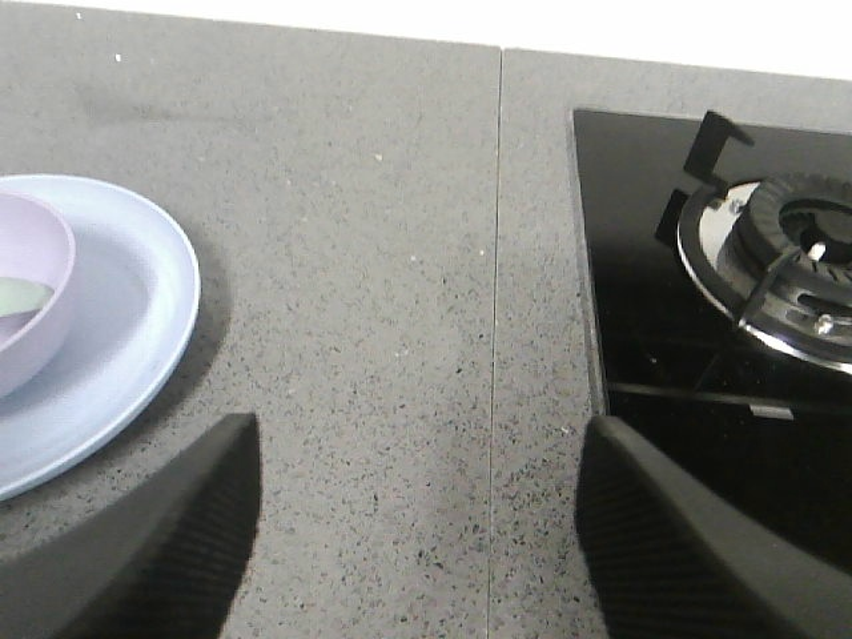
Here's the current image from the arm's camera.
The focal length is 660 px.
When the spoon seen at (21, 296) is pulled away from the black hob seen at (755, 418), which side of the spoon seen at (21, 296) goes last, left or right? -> Right.
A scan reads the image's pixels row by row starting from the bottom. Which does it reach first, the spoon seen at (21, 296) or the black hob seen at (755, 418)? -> The black hob.
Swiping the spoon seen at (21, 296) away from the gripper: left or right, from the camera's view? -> Left.
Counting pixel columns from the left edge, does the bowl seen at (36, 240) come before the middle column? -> Yes.
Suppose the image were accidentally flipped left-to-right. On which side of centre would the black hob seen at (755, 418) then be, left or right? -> Left.
